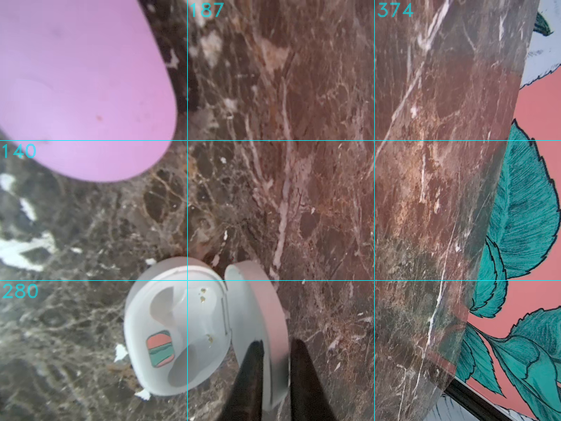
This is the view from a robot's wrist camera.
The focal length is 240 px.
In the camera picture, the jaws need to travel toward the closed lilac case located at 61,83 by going up.
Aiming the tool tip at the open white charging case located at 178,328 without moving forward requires 3.9 centimetres left and 0.6 centimetres up.
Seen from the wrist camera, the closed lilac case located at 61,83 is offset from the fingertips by 4.9 centimetres left.
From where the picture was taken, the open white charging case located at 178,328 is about 9.8 centimetres away.
